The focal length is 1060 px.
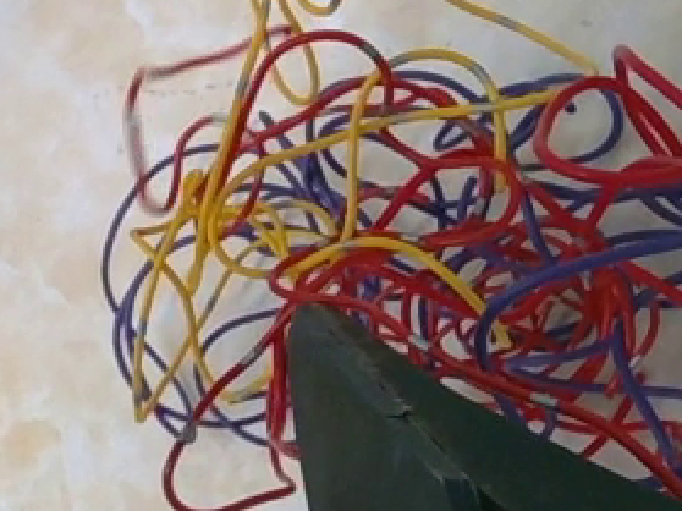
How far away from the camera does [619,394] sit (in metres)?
0.233

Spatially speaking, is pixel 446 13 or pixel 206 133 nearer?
pixel 446 13

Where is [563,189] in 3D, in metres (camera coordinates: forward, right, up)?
(0.239, 0.046, 0.015)

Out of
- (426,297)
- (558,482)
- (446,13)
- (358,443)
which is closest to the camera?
(558,482)

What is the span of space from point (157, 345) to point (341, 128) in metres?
0.083

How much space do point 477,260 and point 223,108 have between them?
0.093 m

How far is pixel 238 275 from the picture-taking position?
0.285 meters

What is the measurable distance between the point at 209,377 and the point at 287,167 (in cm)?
6.0

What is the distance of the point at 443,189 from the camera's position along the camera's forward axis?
25.2 cm

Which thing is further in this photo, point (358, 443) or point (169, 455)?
point (169, 455)

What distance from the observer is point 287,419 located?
0.885 feet

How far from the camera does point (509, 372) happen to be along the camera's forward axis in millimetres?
237

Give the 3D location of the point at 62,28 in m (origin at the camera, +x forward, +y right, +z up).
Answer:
(0.332, -0.090, 0.074)

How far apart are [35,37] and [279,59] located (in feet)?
0.328

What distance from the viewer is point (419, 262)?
0.760 feet

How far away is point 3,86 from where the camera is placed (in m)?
0.341

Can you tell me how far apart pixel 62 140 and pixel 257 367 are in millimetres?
103

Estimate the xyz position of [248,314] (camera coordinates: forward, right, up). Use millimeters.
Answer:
(282, -25, -15)

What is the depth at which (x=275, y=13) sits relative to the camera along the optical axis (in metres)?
0.291

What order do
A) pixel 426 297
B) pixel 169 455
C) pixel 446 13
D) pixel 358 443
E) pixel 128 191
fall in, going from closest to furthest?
pixel 358 443, pixel 426 297, pixel 446 13, pixel 169 455, pixel 128 191

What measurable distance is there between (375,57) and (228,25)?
5.0 centimetres

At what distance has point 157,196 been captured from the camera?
30.2 centimetres

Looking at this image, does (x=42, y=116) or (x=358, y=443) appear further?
(x=42, y=116)
